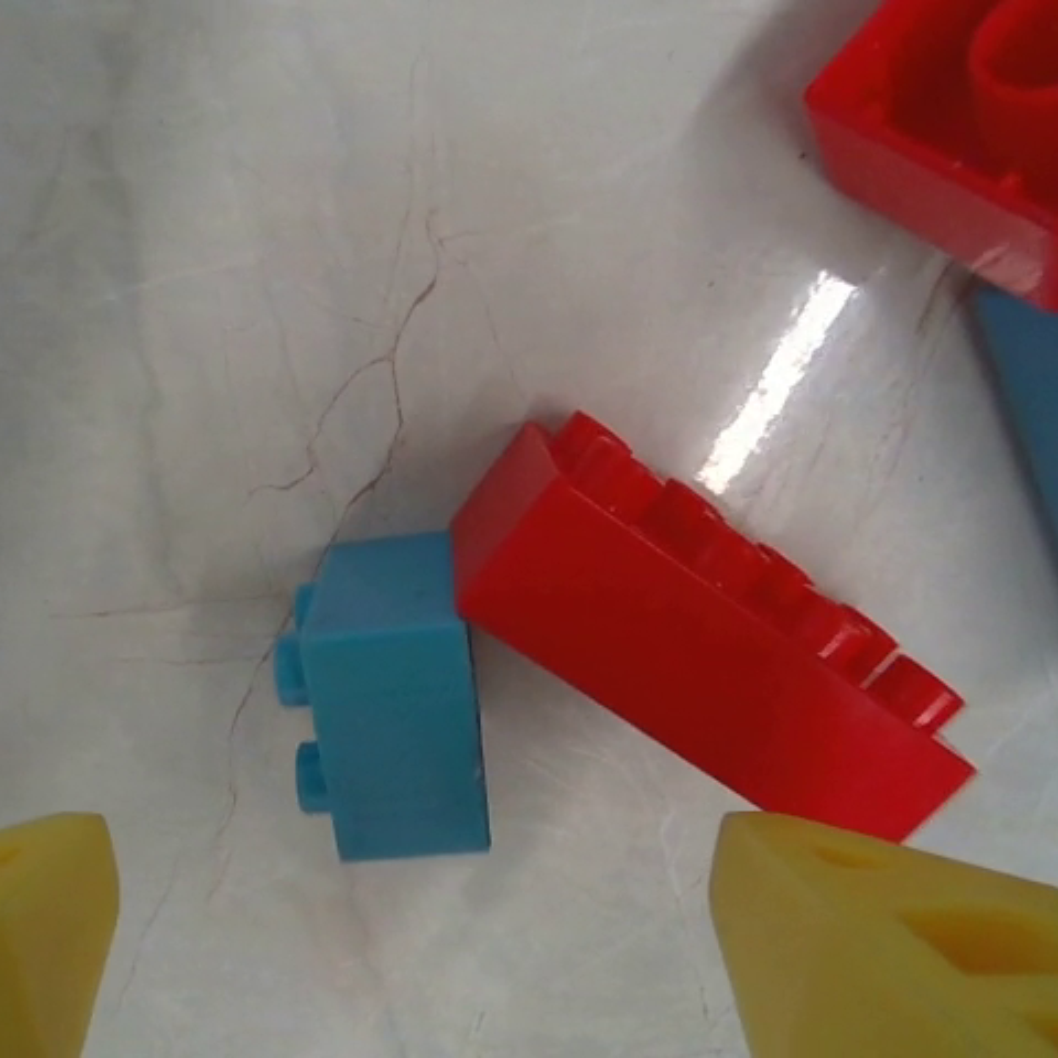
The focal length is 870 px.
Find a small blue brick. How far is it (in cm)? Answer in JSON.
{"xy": [378, 655], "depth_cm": 9.8}
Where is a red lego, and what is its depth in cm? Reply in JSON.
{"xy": [964, 115], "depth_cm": 8.6}
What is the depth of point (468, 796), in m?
0.104
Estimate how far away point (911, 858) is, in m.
0.076
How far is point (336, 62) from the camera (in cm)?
10.7
